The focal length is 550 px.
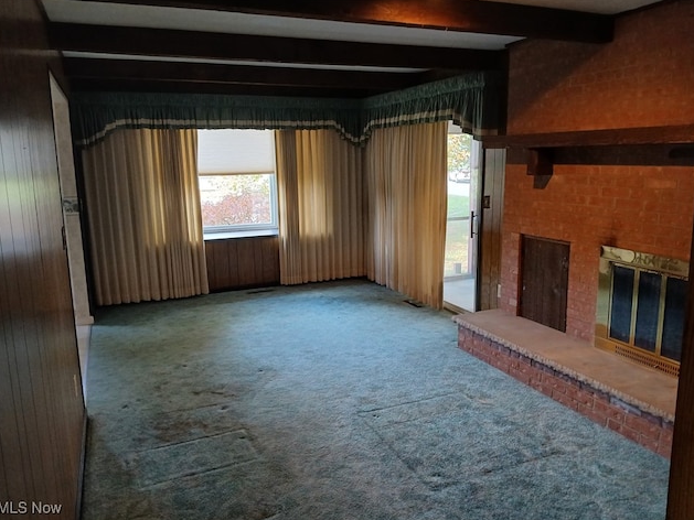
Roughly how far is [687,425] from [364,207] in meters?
5.89

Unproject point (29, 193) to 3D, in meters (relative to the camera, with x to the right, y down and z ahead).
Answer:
(-1.14, -0.24, 1.97)

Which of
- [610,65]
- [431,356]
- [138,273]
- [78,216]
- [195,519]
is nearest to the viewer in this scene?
[195,519]

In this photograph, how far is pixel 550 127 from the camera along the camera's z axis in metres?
3.89

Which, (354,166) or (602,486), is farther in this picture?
(354,166)

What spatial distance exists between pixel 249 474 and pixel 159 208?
387 centimetres

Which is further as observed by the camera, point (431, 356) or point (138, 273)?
point (138, 273)

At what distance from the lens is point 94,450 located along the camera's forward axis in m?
2.99

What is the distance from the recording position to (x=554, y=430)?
3.14 metres

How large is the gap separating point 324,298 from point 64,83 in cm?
321

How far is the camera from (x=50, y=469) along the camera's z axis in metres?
1.83

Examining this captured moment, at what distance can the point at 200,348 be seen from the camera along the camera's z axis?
455cm

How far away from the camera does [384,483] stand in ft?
8.76

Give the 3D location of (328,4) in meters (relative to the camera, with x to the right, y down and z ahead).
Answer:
(-0.09, -1.23, 2.63)

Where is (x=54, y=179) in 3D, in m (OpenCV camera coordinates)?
(-1.59, -0.44, 2.97)

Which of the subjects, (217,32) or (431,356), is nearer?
(217,32)

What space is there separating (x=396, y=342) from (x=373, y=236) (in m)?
2.33

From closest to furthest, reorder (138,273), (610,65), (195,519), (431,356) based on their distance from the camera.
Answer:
(195,519) < (610,65) < (431,356) < (138,273)

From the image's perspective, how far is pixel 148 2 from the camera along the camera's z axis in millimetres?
2432

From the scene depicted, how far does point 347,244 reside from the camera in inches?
271

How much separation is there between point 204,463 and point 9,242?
1.75m

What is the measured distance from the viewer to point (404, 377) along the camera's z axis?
3.90 metres

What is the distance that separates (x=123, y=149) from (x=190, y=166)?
689 mm
